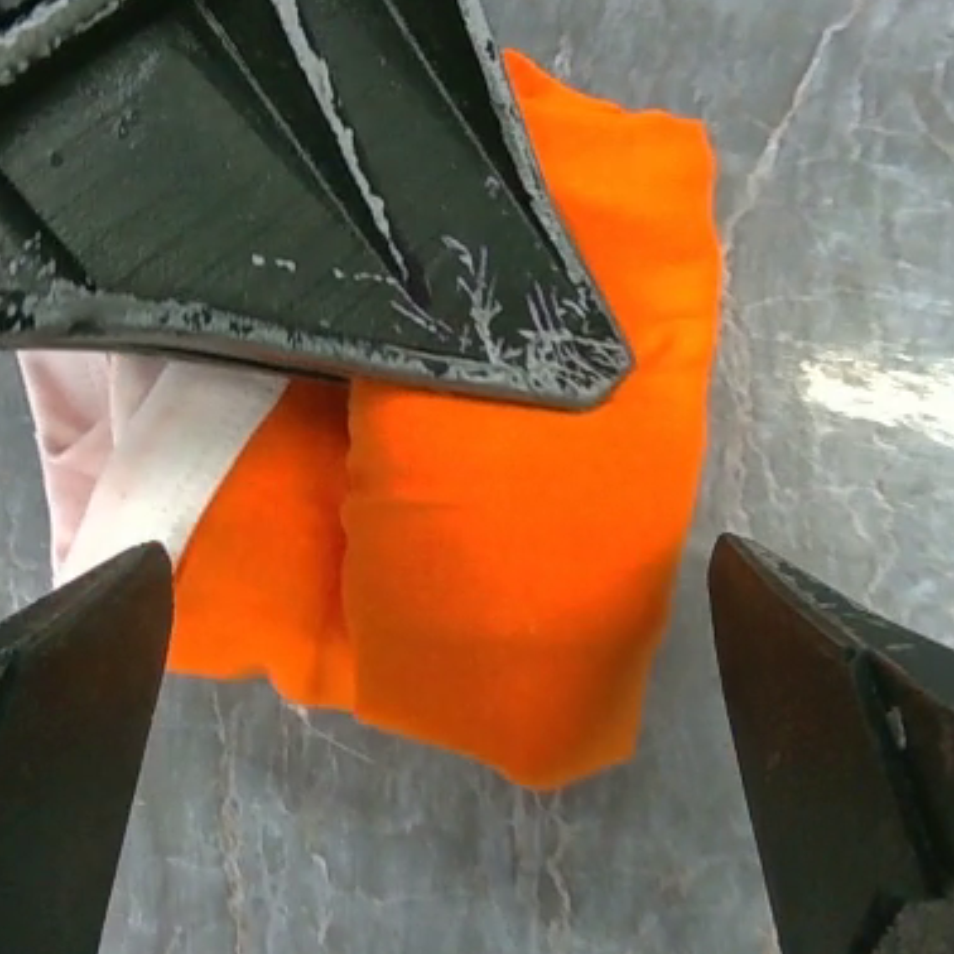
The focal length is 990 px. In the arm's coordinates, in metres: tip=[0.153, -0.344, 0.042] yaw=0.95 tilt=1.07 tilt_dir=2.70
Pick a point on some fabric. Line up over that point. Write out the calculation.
Fabric: at (442, 569)
Where the gripper would land: (442, 569)
Error right in the picture ≈ 0.004 m
Error up in the picture ≈ -0.001 m
Picture right, in the arm's axes = (cos(yaw), sin(yaw)) = (cos(0.95), sin(0.95)) = (0.582, 0.813)
Picture up, in the arm's axes = (-sin(yaw), cos(yaw)) = (-0.813, 0.582)
Move = error right * picture right + error up * picture up = 0.004 * (0.582, 0.813) + (-0.001) * (-0.813, 0.582) = (0.003, 0.003) m
Goal = tip + move = (0.153, -0.344) + (0.003, 0.003) = (0.156, -0.341) m
Length of the move = sqrt(0.003^2 + 0.003^2) = 0.004 m
Lined up already (within 0.02 m)? 0.004 < 0.02, so yes
